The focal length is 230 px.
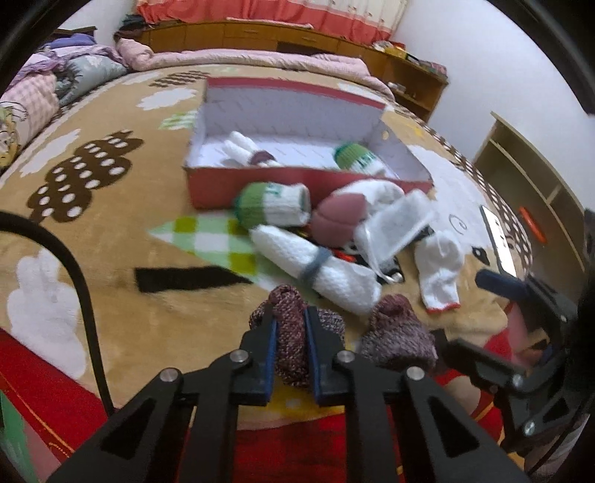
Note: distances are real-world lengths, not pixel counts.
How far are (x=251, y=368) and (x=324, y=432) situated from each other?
96 mm

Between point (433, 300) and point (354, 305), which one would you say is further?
point (433, 300)

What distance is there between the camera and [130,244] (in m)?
0.164

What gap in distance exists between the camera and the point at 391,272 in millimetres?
194

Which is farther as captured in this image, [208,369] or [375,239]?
[375,239]

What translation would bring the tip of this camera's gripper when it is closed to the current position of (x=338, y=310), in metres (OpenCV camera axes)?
(0.041, 0.010, 0.043)

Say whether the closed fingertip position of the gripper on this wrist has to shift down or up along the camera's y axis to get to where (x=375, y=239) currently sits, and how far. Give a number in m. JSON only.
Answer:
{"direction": "up", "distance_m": 0.046}

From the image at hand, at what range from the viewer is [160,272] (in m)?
0.156

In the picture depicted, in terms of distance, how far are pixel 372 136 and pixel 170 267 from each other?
1.187ft

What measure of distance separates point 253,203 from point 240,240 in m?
0.034

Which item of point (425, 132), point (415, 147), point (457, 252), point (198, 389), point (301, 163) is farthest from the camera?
point (425, 132)

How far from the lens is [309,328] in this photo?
0.329ft

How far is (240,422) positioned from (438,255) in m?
0.209

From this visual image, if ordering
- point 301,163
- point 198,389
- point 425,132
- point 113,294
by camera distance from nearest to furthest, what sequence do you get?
point 198,389 → point 113,294 → point 301,163 → point 425,132

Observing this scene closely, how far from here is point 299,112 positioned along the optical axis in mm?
287

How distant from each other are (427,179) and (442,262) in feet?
0.401

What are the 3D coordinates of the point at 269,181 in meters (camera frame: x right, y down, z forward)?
(-0.016, -0.063, 0.190)

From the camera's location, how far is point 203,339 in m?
0.141

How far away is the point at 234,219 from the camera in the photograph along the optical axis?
7.76 inches

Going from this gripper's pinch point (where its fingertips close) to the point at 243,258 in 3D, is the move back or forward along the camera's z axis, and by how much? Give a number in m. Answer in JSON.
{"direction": "forward", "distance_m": 0.044}

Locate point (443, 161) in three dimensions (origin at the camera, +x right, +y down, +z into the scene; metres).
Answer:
(0.391, -0.233, 0.436)

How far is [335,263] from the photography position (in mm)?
159

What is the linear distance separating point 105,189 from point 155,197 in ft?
0.281

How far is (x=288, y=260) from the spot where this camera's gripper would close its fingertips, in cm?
4.2

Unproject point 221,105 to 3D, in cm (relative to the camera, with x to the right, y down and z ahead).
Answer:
(-9.0, -20.3, 25.3)

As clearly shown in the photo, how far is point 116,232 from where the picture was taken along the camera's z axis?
0.554 ft

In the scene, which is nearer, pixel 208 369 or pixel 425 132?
pixel 208 369
